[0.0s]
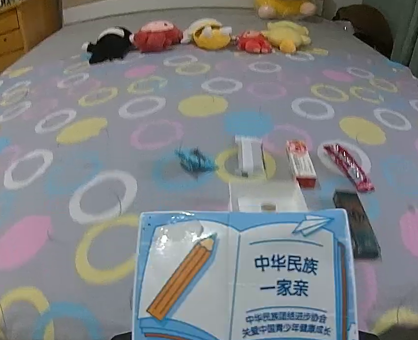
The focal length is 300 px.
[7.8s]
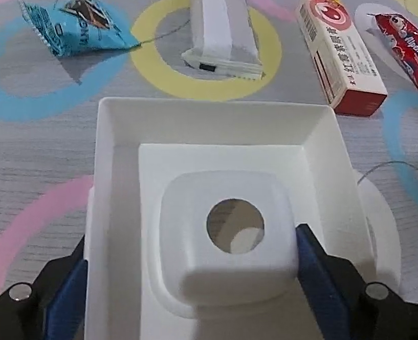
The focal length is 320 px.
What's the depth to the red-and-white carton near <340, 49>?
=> 6.8 inches
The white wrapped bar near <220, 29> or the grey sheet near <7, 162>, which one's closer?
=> the grey sheet
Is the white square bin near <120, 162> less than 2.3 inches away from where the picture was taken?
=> no
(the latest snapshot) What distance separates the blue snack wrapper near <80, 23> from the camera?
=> 5.7 inches
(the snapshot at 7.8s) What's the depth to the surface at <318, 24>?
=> 7.2 inches
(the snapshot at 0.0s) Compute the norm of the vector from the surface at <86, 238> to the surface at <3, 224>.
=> 6.7 inches
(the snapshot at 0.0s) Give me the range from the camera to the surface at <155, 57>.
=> 39.0 inches
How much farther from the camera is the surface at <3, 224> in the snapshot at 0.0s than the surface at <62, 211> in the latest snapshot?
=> 10.7 inches
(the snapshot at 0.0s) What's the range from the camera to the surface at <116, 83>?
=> 31.8 inches
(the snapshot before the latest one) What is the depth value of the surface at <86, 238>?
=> 14.7 inches
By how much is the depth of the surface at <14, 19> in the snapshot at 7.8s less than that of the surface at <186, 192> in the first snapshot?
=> 10.4 inches
